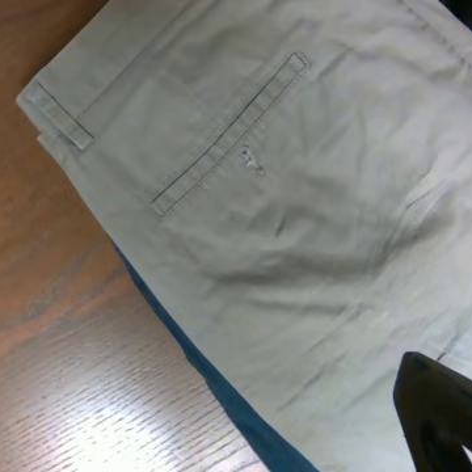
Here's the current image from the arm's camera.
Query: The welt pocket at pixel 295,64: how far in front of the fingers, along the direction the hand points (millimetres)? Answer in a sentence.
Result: The fingertips would draw even with the welt pocket at pixel 295,64 after a forward move of 220 mm.
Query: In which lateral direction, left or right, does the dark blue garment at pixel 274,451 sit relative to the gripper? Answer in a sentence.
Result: To reach the dark blue garment at pixel 274,451, the hand has to go right.
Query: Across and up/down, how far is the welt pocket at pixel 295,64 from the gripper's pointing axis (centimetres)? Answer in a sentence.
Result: The sideways and vertical offset from the gripper's axis to the welt pocket at pixel 295,64 is 7.1 cm to the right and 5.7 cm up.
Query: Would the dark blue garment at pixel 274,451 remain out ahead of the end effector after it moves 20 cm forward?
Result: No
